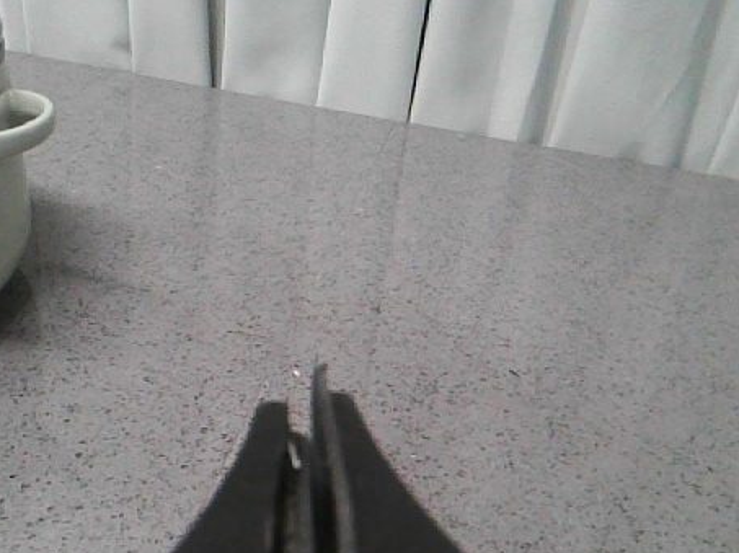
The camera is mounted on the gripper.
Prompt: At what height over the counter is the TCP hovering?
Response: The drop is 7.1 inches.

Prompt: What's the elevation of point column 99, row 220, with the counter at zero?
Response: Its height is 0.0 inches.

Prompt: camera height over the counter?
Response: The camera is at 10.4 inches.

